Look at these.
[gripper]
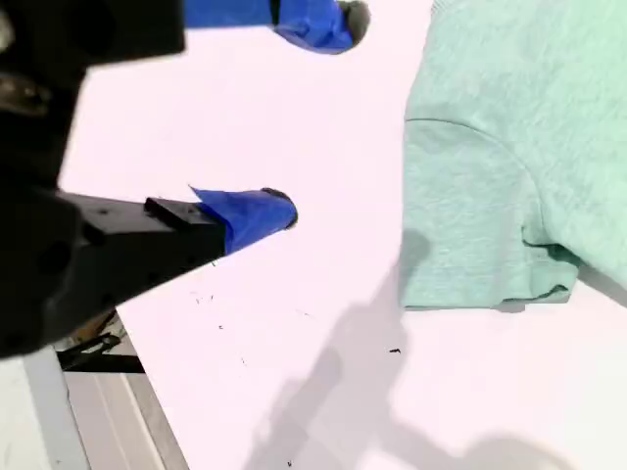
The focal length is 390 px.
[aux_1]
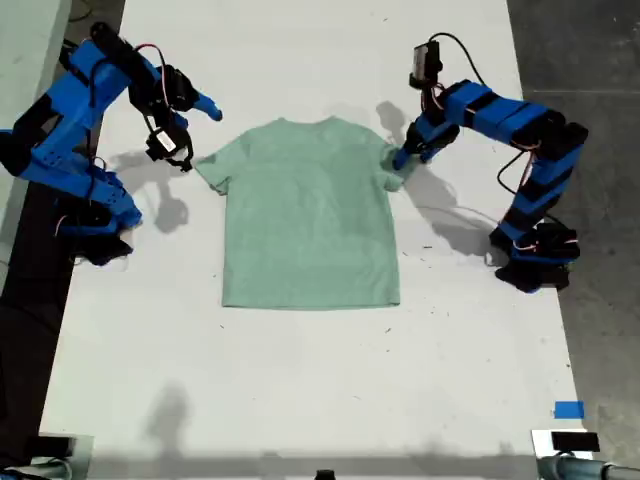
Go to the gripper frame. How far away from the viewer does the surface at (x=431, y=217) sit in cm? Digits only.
15.0
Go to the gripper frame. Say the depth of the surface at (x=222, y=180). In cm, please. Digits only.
23.6
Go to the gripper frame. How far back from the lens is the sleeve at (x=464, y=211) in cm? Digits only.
14.2
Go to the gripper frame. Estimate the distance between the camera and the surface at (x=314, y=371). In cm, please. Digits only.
18.1
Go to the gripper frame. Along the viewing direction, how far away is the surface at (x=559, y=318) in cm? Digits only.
12.6
